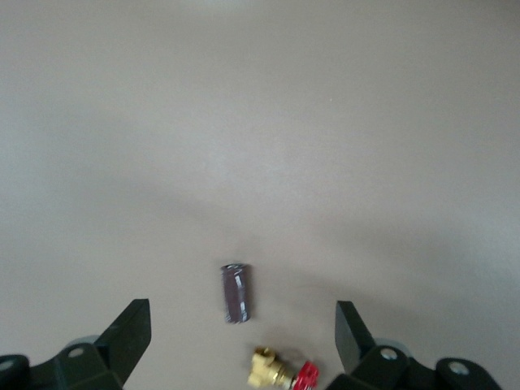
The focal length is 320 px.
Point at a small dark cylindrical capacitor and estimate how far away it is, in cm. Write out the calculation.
Pixel: (236, 292)
Edge pixels: (235, 263), (237, 322)
Span in the image = sqrt((237 - 235)^2 + (322 - 263)^2) = 59 px
Real span: about 6.6 cm
Distance = focal length * real span / span in the image = 320 * 6.6 / 59 = 35.8 cm
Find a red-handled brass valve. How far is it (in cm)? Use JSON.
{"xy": [285, 374], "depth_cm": 33.6}
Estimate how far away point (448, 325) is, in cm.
32.1
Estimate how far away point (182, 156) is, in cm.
38.8
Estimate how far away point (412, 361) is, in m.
0.106
